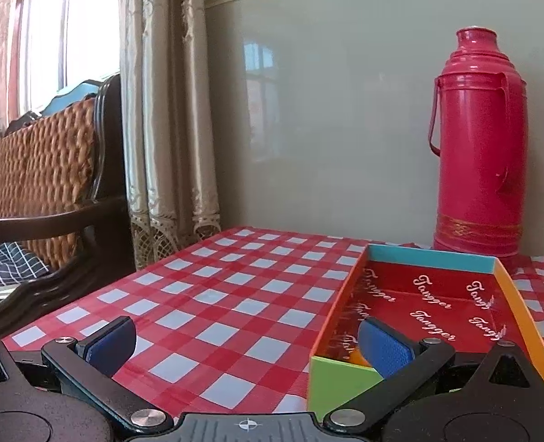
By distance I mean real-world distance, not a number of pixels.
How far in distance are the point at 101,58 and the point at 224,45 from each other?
24.78 inches

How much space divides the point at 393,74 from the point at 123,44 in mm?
603

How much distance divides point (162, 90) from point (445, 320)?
0.641 meters

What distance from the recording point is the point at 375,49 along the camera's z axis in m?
0.566

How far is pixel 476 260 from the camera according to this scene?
347 millimetres

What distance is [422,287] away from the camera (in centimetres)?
37.9

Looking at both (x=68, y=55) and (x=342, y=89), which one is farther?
(x=68, y=55)

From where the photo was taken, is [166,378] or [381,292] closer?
[166,378]

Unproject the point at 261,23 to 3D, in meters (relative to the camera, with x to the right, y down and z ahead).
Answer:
(-0.016, -0.433, 0.655)

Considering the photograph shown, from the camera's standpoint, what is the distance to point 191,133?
27.12 inches

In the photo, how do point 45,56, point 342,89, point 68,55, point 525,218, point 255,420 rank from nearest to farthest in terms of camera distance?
point 255,420, point 525,218, point 342,89, point 68,55, point 45,56

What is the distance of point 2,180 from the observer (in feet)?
3.550

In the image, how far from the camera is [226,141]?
29.71 inches

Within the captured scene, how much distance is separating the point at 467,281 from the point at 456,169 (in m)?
0.164

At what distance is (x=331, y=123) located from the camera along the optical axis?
0.636m

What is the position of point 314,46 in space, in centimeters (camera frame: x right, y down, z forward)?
(9.0, -35.1, 61.7)

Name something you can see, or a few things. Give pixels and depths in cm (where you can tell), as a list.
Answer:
- colourful box (521, 315): 22.5 cm
- window (67, 14)

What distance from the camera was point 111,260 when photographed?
2.462 ft
